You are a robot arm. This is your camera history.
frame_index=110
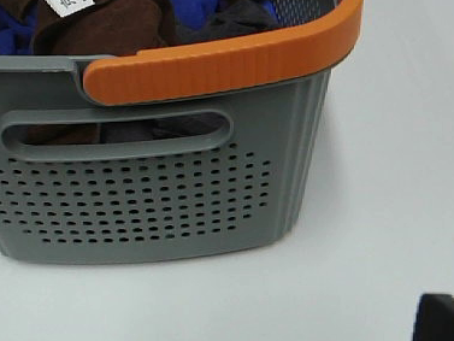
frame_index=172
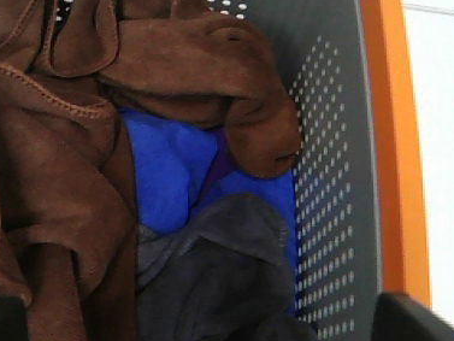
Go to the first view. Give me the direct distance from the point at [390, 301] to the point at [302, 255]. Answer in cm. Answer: 7
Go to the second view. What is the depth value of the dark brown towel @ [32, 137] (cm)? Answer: 28
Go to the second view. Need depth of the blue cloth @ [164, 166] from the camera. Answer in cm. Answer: 34
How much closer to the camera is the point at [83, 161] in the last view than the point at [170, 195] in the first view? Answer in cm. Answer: 8
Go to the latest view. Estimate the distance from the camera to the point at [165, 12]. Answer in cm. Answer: 37
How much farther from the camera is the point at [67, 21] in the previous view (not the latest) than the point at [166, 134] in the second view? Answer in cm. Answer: 6
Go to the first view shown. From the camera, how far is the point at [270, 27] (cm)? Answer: 49
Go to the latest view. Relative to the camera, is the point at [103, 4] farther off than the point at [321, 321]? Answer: Yes.
